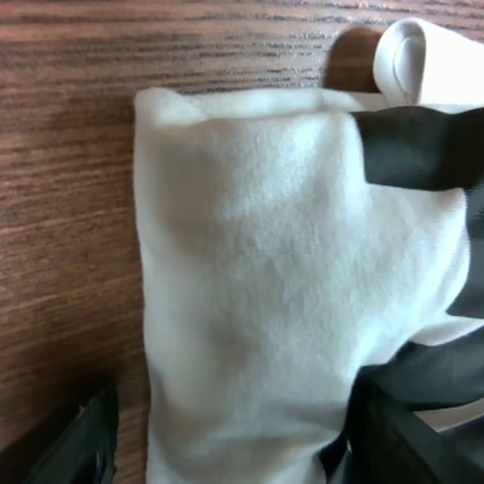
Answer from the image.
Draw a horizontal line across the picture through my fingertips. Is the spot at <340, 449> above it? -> no
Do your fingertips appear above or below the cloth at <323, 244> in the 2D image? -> below
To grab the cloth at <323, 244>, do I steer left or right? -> right
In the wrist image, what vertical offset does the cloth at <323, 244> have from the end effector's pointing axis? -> up by 3.9 cm
